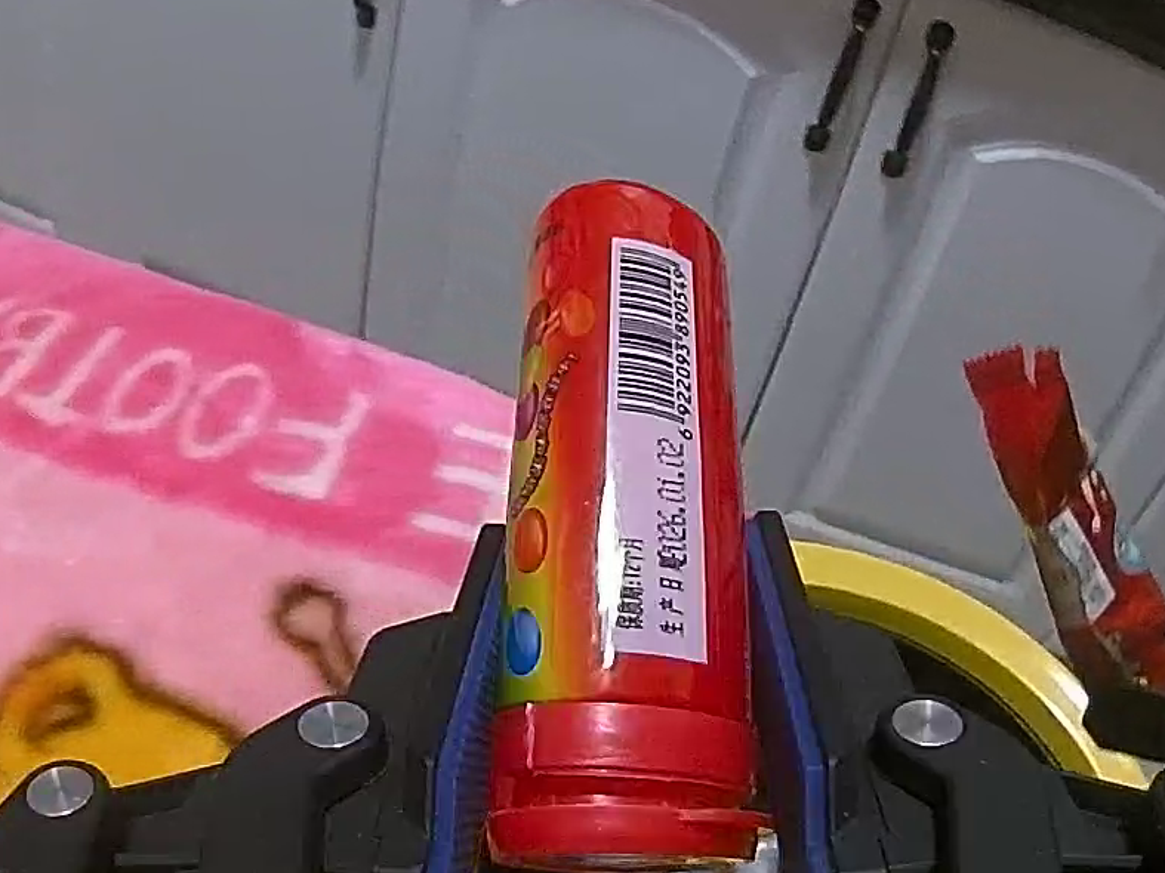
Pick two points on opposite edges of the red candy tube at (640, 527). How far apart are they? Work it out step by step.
True size: about 2.6 cm
Endpoints: (508, 522), (742, 532)
Apparent size = sqrt((742 - 508)^2 + (532 - 522)^2) = 234 px
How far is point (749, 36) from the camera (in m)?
0.650
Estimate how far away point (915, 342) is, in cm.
74.1
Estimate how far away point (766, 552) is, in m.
0.105
